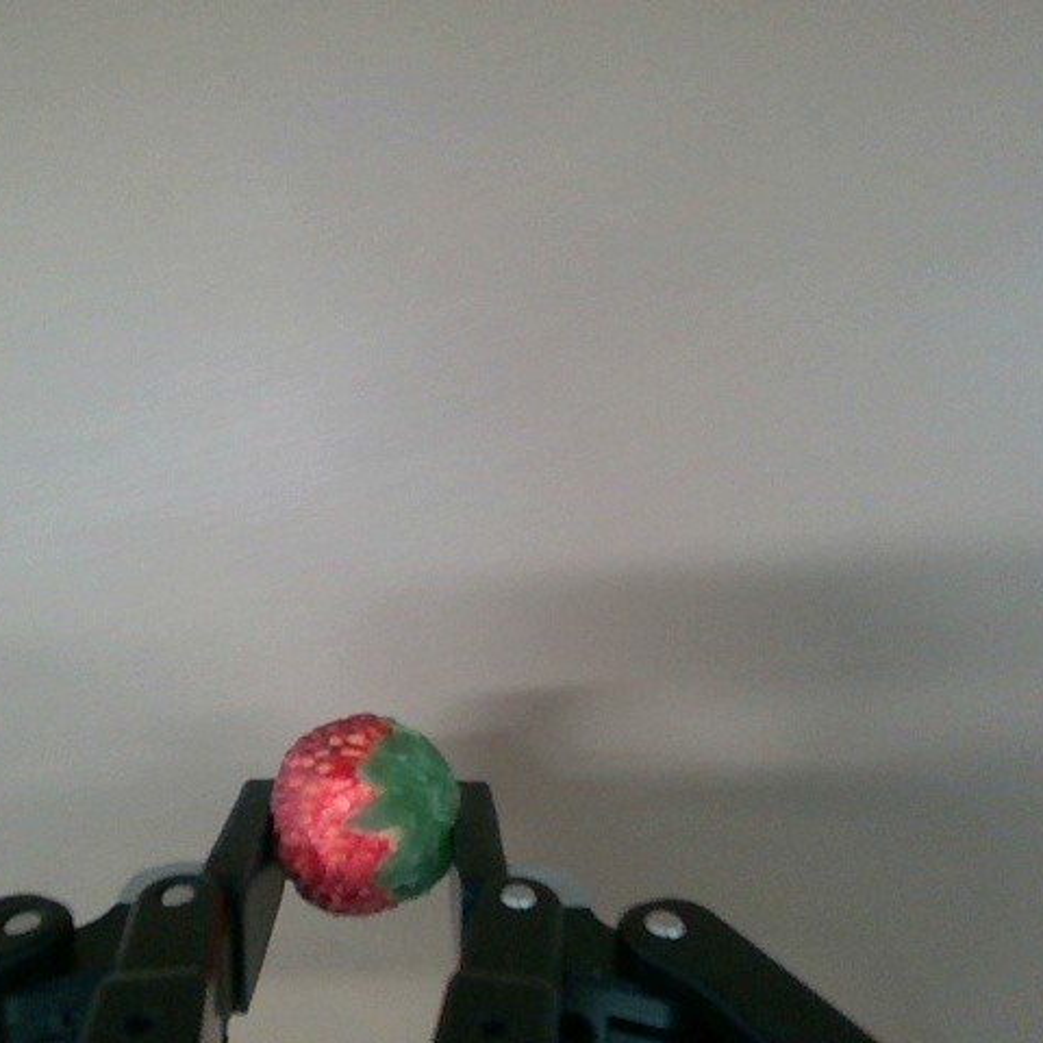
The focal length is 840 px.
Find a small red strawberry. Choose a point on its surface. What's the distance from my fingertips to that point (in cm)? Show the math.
Where the fingertips would meet: at (371, 831), depth ≈ 16.4 cm
Small red strawberry: at (366, 794), depth ≈ 13.4 cm
Forward = object depth - fingertip depth = 13.4 - 16.4 = -3.0 cm
Right of the fingertips ≈ 0.1 cm
Down from the fingertips ≈ -1.7 cm
Total distance = √(forward² + right² + down²) = √((-3.0)² + 0.1² + (-1.7)²) = 3.4 cm
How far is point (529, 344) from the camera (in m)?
0.210
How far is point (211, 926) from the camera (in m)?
0.112
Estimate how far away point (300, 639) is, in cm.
22.0
